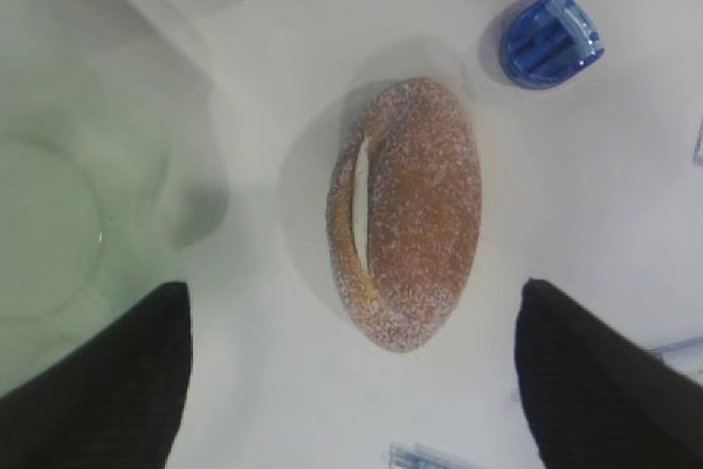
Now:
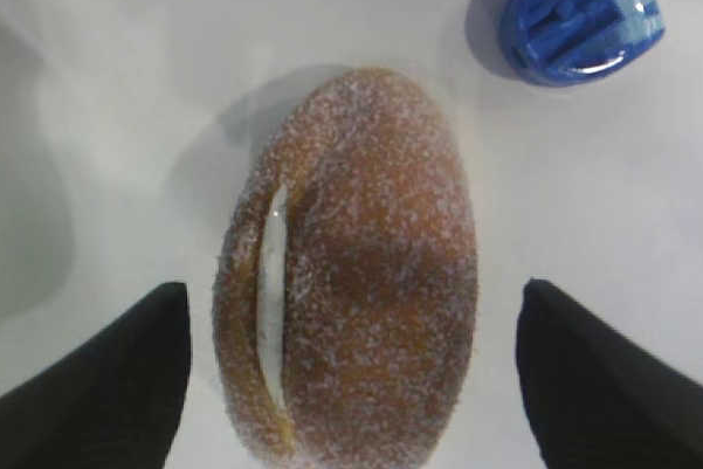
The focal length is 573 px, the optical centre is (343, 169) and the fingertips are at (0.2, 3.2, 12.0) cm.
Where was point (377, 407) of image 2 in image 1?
[421, 259]
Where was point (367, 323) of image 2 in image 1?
[415, 210]
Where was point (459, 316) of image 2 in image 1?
[468, 209]
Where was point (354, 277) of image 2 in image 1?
[407, 185]
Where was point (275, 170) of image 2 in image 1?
[361, 132]
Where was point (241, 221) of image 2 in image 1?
[343, 159]
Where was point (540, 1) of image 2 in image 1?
[522, 34]
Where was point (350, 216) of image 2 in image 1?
[404, 152]
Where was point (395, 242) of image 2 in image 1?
[430, 166]
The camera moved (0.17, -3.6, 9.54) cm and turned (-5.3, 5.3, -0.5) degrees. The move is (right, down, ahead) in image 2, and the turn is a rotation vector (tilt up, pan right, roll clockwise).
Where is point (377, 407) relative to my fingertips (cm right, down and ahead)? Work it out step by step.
In image 1: (421, 259)
Lens distortion: small
Corrected for the turn = (421, 259) rotated by (5.3, -5.3, 0.5) degrees = (366, 205)
Parallax in y = 205 - 407 = -202 px
Pixels from centre = 205 - 169 = 36 px
Depth = (focal length * move down - pixels from centre * move ahead) / parallax = (573 * (-3.6) - 36 * 9.54) / (-202) = (-2062.8 - 343.44) / (-202) = -2406.24 / (-202) = 11.9 cm
Right of the camera = (x - centre x) * depth / focal length = (377 - 343) * 11.9 / 573 = 0.7 cm
Down from the camera = (y - centre y) * depth / focal length = (407 - 169) * 11.9 / 573 = 4.9 cm
Offset = (right, down, depth) - fingertips = (0.7, 4.9, 11.9) - (0.2, 3.2, 12.0) = (0.5, 1.7, -0.1) cm
Would closing now pinch that exact spot? maybe
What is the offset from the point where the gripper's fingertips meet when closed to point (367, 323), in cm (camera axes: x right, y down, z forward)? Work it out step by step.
In image 1: (415, 210)
Lens distortion: small
Corrected for the turn = (415, 210) rotated by (5.3, -5.3, 0.5) degrees = (361, 157)
Parallax in y = 157 - 323 = -166 px
Pixels from centre = 157 - 169 = -12 px
Depth = (focal length * move down - pixels from centre * move ahead) / parallax = (573 * (-3.6) - (-12) * 9.54) / (-166) = (-2062.8 - (-114.48)) / (-166) = -1948.32 / (-166) = 11.7 cm
Right of the camera = (x - centre x) * depth / focal length = (367 - 343) * 11.7 / 573 = 0.5 cm
Down from the camera = (y - centre y) * depth / focal length = (323 - 169) * 11.7 / 573 = 3.1 cm
Offset = (right, down, depth) - fingertips = (0.5, 3.1, 11.7) - (0.2, 3.2, 12.0) = (0.3, -0.1, -0.3) cm
Would closing now pinch that exact spot? yes
